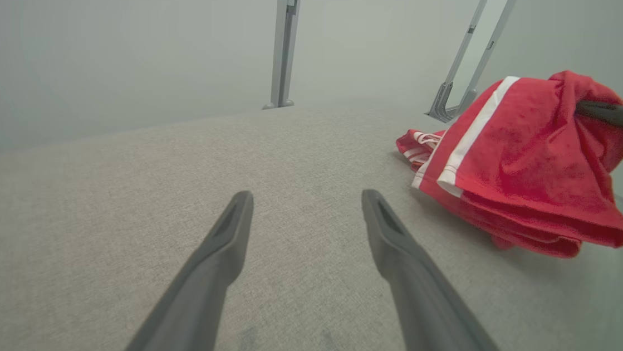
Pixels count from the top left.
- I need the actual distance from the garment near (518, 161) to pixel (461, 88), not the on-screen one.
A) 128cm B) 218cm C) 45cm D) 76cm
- A
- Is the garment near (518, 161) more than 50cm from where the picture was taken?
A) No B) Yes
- A
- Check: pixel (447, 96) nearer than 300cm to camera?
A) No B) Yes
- B
